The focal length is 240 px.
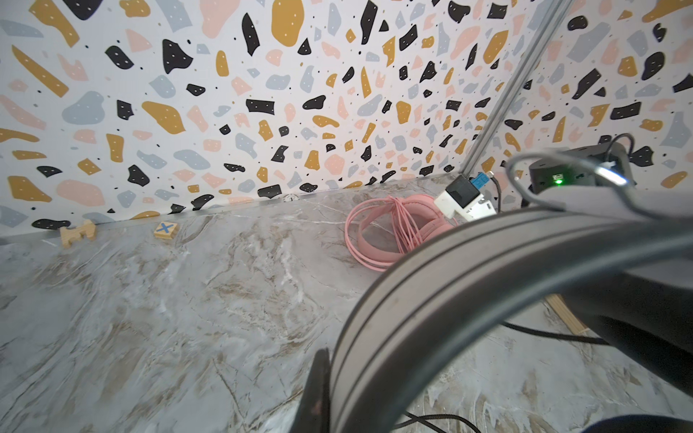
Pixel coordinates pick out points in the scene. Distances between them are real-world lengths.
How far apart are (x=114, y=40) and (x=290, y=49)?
24.3cm

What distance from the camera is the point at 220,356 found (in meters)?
0.360

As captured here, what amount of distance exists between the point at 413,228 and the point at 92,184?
601 mm

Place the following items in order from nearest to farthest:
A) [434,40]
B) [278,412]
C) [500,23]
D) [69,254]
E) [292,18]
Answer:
1. [278,412]
2. [292,18]
3. [69,254]
4. [434,40]
5. [500,23]

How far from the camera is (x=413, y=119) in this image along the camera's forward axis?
2.084ft

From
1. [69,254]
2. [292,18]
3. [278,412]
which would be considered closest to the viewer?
[278,412]

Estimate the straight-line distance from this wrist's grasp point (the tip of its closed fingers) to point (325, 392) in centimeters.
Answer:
2.3

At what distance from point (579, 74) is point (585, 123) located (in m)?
0.107

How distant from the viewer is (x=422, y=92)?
59.1cm

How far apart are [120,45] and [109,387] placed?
43.1 centimetres

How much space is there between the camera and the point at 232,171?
20.87 inches

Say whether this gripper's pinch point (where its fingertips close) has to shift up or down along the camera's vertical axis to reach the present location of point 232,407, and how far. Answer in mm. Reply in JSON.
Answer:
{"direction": "down", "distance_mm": 173}

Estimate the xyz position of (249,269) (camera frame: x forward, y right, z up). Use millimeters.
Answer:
(459, -174, -73)

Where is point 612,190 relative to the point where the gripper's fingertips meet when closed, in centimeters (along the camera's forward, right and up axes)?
(-2.9, 7.3, 6.0)

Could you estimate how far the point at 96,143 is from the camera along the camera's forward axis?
0.398 meters

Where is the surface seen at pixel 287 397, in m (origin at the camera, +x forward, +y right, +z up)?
(0.342, -0.076, -0.222)

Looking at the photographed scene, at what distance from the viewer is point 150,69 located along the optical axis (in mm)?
367

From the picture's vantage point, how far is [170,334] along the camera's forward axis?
0.367m

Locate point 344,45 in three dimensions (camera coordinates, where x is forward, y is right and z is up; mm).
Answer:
(452, 4, 318)

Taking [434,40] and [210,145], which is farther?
[434,40]

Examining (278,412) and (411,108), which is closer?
(278,412)

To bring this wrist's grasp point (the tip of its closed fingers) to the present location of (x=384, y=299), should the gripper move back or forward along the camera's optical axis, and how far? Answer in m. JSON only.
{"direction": "back", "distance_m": 0.027}

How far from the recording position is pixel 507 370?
418mm

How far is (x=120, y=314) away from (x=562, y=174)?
595 mm

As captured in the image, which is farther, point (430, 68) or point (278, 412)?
point (430, 68)

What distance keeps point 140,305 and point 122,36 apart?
0.364 meters

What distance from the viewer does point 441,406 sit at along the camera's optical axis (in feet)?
1.202
